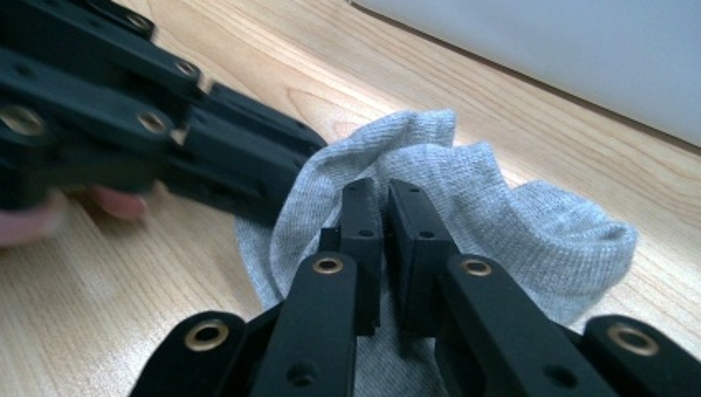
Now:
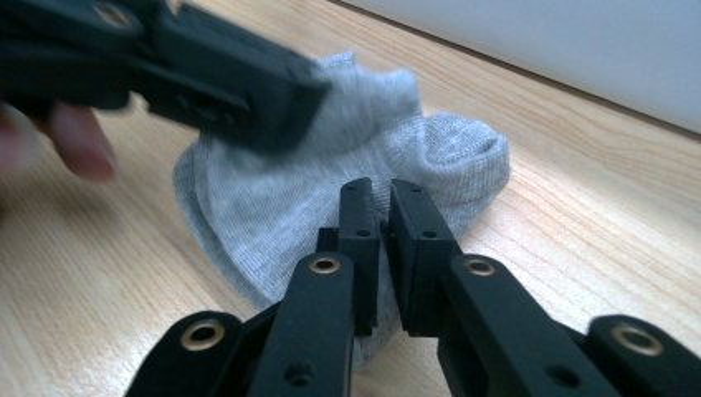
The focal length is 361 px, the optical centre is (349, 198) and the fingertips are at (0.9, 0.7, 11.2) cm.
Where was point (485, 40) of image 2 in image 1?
[540, 67]
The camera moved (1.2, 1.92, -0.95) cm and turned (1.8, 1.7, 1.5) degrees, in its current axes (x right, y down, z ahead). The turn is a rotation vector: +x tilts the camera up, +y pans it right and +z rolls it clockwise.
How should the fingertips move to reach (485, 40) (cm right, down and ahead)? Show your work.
Same point in image 1: (540, 67)
Lens distortion: small
With the camera's turn undone = (540, 67) rotated by (-1.8, -1.7, -1.5) degrees = (521, 77)
Shift in y = 77 - 40 = 37 px
Pixels from centre = 77 - 198 = -121 px
Depth = (focal length * move down - pixels from centre * move ahead) / shift = (361 * 1.92 - (-121) * (-0.95)) / 37 = (693.12 - 114.95) / 37 = 578.17 / 37 = 15.6 cm
Right of the camera = (x - centre x) * depth / focal length = (485 - 349) * 15.6 / 361 = 5.9 cm
Down from the camera = (y - centre y) * depth / focal length = (40 - 198) * 15.6 / 361 = -6.8 cm
From the fingertips = (right, down, depth) - fingertips = (5.9, -6.8, 15.6) - (0.9, 0.7, 11.2) = (5.0, -7.5, 4.4) cm
Between the fingers? no
